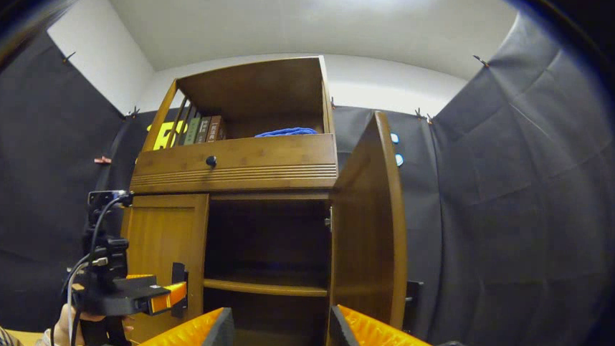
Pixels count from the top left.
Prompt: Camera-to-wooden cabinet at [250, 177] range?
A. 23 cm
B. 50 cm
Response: B

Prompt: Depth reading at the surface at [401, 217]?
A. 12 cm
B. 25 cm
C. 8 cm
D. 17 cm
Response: D

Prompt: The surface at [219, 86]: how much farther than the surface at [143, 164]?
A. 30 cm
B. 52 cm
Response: A

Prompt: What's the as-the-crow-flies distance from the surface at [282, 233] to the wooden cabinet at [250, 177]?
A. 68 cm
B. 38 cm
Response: B

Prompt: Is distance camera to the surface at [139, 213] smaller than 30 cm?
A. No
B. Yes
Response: A

